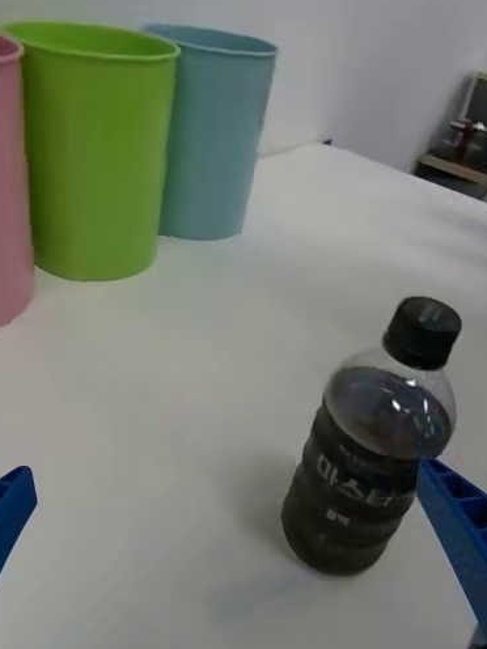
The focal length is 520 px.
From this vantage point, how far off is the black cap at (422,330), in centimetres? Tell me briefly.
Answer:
Estimated at 23.0cm.
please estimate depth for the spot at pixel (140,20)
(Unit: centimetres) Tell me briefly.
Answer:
About 62.2cm.
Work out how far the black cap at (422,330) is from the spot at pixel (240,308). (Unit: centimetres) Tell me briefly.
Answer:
I get 33.1cm.
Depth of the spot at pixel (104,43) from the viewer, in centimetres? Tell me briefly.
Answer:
That's 54.6cm.
